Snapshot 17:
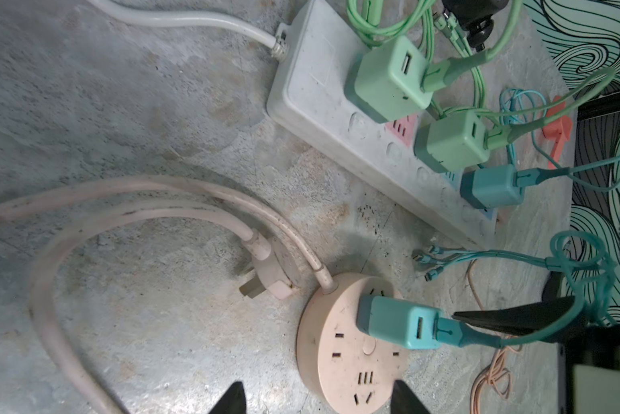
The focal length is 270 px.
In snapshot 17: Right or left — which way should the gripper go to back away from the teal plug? left
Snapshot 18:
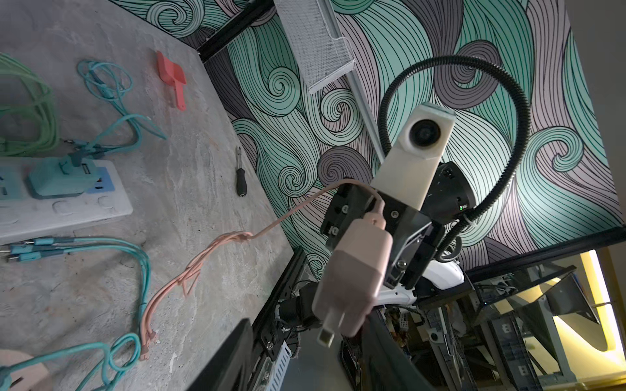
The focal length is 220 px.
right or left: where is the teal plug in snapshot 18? left
